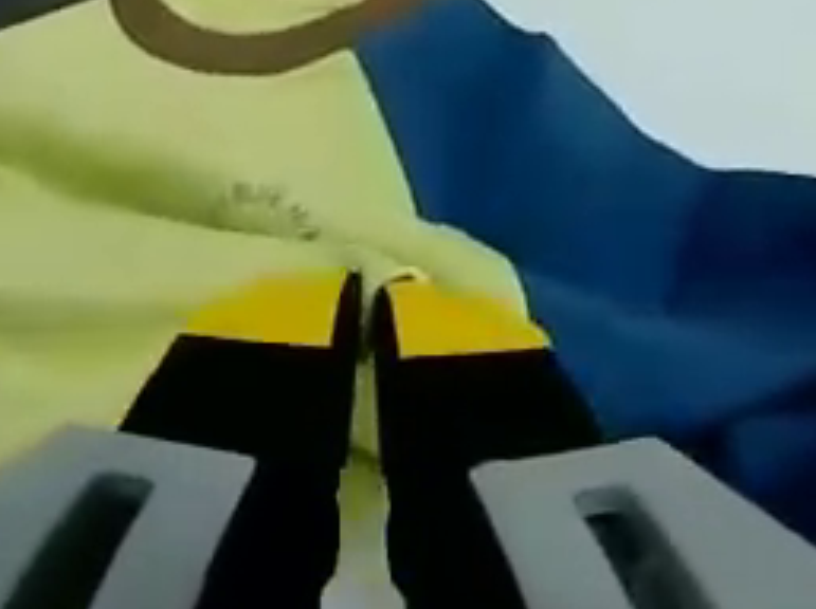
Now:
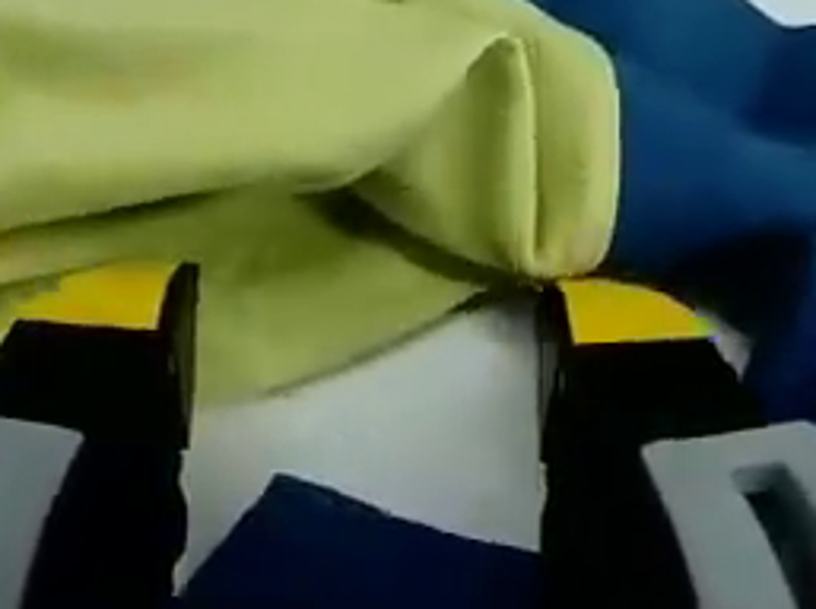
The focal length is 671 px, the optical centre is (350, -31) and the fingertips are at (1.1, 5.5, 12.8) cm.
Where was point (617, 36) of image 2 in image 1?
[526, 243]
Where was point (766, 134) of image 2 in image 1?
[686, 321]
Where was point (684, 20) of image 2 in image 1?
[598, 203]
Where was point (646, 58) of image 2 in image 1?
[556, 264]
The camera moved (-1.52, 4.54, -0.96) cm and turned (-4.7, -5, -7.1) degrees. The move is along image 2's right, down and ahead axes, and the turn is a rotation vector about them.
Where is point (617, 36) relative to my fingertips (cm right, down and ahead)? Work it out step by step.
Match in image 1: (526, 243)
Lens distortion: too large to triangulate
Estimated depth ≈ 17.6 cm
Right of the camera ≈ 7.4 cm
Down from the camera ≈ 1.9 cm
From the fingertips = (right, down, depth) − fingertips = (7.4, 1.9, 17.6) − (1.1, 5.5, 12.8) = (6.3, -3.6, 4.8) cm
Would closing now pinch that exact spot? no
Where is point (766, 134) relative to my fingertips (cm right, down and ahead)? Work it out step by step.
Match in image 1: (686, 321)
Lens distortion: too large to triangulate
Estimated depth ≈ 14.4 cm
Right of the camera ≈ 10.6 cm
Down from the camera ≈ 4.2 cm
From the fingertips = (right, down, depth) − fingertips = (10.6, 4.2, 14.4) − (1.1, 5.5, 12.8) = (9.5, -1.3, 1.6) cm
Would closing now pinch that exact spot? no
